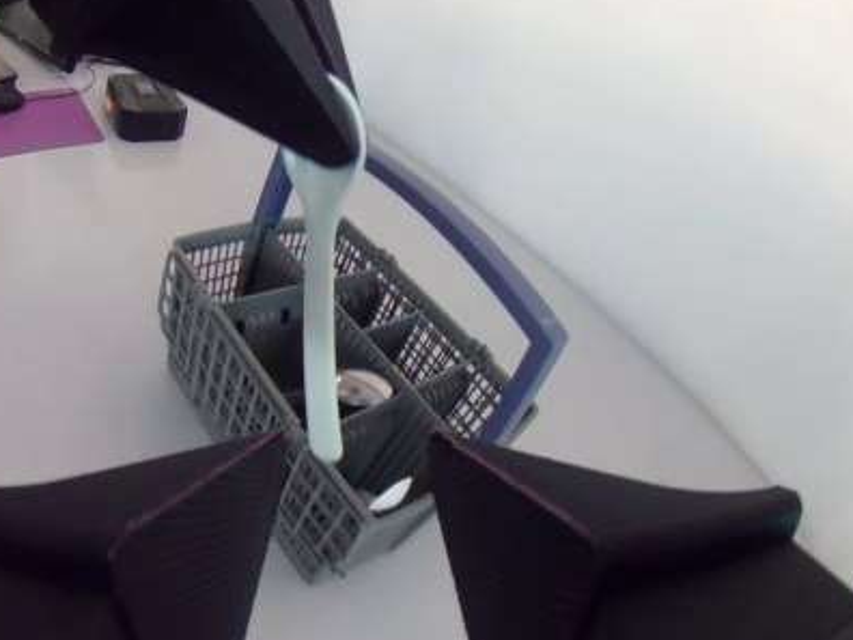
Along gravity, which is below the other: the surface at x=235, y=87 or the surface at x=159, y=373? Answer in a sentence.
The surface at x=159, y=373 is lower.
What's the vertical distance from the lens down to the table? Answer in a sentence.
It's 30.7 cm up.
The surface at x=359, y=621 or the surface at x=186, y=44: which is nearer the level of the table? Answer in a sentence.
The surface at x=359, y=621 is lower.
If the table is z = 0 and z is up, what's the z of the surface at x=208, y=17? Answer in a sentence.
It's 28.9 cm up.
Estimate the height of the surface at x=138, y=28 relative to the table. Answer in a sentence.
It's 28.3 cm up.
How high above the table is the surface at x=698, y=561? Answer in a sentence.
It's 27.5 cm up.
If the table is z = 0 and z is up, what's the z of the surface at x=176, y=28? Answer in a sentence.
Its height is 28.5 cm.
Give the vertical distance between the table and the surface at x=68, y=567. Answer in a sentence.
It's 25.6 cm up.
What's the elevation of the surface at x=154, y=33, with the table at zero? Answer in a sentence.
Its height is 28.3 cm.
